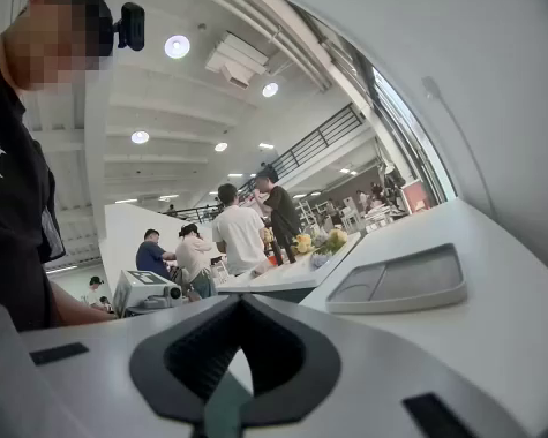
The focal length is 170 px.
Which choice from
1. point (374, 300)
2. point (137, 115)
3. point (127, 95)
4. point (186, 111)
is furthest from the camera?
point (186, 111)

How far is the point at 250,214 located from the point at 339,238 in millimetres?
837

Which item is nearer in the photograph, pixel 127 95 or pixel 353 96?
pixel 127 95

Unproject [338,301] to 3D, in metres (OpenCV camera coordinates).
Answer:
(0.177, 0.219, 0.446)

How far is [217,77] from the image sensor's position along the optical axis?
3560mm

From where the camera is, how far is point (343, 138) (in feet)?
16.29

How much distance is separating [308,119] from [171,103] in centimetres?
426.9

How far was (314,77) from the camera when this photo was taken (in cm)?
427.3

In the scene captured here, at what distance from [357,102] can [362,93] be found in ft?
0.89

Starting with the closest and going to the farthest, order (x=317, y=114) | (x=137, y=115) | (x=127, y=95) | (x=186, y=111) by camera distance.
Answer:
1. (x=127, y=95)
2. (x=137, y=115)
3. (x=186, y=111)
4. (x=317, y=114)

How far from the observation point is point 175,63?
8.728 ft

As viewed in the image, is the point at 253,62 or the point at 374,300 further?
the point at 253,62

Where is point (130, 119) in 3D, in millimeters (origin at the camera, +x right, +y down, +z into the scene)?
(-3673, -2658, 3184)

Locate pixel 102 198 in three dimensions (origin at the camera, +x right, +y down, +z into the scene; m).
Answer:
(-2.539, -0.276, 1.815)

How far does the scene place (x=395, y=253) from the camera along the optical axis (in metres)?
0.61

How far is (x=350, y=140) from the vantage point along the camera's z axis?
4.90 m

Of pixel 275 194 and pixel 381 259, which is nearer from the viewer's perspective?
pixel 381 259

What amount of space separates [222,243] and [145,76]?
427.8 centimetres

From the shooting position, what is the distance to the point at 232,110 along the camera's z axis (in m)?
4.88

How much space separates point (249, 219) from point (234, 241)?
260 mm

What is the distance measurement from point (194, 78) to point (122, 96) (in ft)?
6.01

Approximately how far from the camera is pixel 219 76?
356.1 centimetres

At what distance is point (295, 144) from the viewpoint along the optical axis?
5.69 metres
